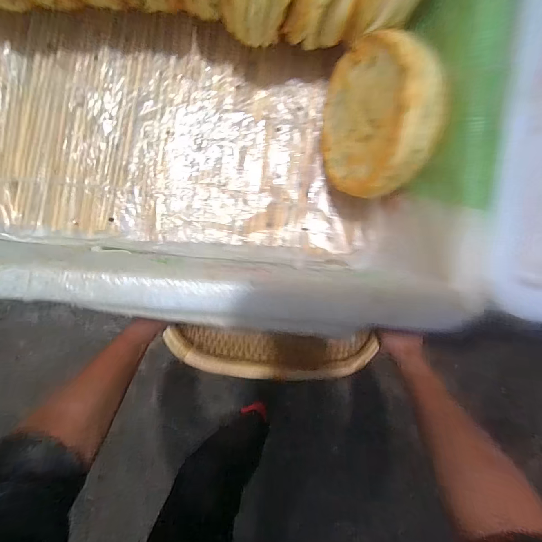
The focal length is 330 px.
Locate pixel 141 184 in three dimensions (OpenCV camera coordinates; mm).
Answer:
(-98, -68, 244)

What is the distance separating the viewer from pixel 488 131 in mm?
147

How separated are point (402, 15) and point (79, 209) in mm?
256

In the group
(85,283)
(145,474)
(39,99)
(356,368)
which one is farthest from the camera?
(145,474)

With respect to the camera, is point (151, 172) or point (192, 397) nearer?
point (151, 172)

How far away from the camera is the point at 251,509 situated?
4.165 feet

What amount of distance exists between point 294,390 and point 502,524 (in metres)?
1.00

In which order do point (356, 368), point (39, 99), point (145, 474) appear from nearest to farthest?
point (39, 99) → point (356, 368) → point (145, 474)

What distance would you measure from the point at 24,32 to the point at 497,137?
0.32 metres

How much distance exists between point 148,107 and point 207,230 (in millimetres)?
105

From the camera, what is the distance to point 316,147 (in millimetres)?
246

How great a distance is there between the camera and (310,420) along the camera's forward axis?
1302 mm

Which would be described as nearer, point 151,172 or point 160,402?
point 151,172

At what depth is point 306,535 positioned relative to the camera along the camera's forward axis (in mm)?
1232

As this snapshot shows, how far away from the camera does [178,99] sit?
23.9cm

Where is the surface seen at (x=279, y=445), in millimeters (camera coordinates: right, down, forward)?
(36, 641, 1315)

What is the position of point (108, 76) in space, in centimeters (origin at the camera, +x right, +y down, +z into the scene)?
(-12.2, -14.8, 23.4)

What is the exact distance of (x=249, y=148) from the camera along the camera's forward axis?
0.25 m

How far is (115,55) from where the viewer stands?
0.23 meters

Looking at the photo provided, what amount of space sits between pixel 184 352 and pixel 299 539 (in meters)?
1.01

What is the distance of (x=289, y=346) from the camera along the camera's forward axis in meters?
0.74

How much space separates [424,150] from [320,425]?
1.29 m

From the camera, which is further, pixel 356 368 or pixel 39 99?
pixel 356 368
